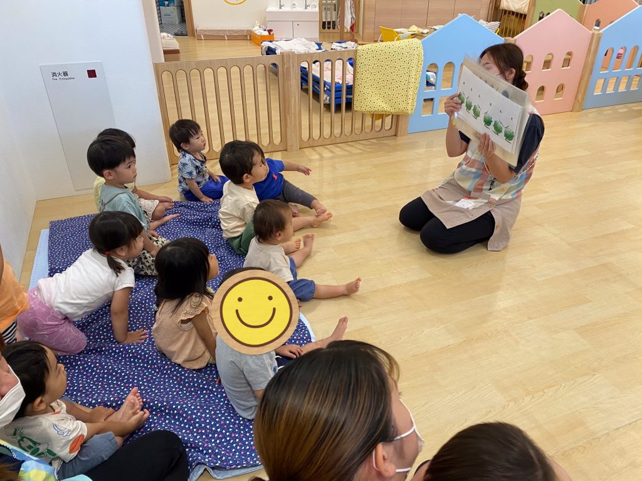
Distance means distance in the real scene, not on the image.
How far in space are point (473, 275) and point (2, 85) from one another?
2761mm

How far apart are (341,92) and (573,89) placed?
84.2 inches

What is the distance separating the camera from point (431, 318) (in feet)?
6.68

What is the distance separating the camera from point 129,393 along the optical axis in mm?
1664

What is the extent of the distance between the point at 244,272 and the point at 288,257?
3.84 feet

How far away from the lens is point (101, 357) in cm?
181

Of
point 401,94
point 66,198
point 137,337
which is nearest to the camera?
point 137,337

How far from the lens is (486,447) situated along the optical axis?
0.72 m

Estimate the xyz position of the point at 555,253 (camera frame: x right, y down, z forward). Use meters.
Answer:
(1.23, 0.07, 2.45)

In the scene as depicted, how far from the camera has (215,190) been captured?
2.97m

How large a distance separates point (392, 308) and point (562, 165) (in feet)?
6.83

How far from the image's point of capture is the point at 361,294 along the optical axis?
2.18 metres

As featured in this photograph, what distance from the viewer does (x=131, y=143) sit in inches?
95.8

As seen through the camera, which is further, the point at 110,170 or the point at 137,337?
the point at 110,170

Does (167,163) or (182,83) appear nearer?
(167,163)

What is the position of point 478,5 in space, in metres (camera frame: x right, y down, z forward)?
(2.44, -3.63, 7.23)

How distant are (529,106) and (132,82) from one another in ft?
7.35

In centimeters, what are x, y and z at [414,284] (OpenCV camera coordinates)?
(45, 21, 225)

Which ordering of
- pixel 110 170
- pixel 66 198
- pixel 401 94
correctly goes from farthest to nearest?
pixel 401 94 > pixel 66 198 > pixel 110 170

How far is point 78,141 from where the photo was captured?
2.87m

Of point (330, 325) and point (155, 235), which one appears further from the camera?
point (155, 235)

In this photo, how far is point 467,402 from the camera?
5.44 feet

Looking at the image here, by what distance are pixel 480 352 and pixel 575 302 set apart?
23.6 inches
